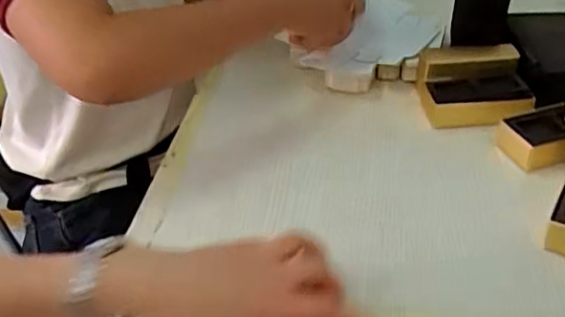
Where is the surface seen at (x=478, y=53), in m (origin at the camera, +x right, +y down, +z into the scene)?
(0.231, -0.123, 0.684)

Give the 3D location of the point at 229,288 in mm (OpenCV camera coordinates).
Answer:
(-34, 86, 400)

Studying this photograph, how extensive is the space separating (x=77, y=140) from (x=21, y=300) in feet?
1.774

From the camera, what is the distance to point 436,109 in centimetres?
65.9

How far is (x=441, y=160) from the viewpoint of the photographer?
2.117 feet

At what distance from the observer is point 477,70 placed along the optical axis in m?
0.673

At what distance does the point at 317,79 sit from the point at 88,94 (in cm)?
30.0

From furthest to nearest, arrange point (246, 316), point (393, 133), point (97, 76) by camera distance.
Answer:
point (393, 133) → point (97, 76) → point (246, 316)

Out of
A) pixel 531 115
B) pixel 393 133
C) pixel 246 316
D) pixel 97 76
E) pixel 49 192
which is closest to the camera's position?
pixel 246 316

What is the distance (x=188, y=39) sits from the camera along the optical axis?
0.543 m

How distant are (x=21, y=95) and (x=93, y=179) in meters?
0.141

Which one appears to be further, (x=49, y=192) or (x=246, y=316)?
(x=49, y=192)

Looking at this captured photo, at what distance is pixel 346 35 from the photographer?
730 millimetres

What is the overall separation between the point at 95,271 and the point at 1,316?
59 millimetres

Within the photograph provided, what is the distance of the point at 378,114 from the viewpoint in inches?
28.42

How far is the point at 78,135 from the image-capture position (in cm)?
89.9

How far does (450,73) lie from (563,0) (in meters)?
0.544

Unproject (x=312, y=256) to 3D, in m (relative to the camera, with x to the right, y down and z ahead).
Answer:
(0.022, 0.070, 0.428)

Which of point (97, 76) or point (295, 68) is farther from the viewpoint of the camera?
point (295, 68)

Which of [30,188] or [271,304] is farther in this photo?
[30,188]

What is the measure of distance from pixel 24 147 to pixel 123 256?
50.2 centimetres

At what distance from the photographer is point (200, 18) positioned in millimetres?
548

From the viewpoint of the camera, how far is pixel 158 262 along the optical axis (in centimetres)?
40.8
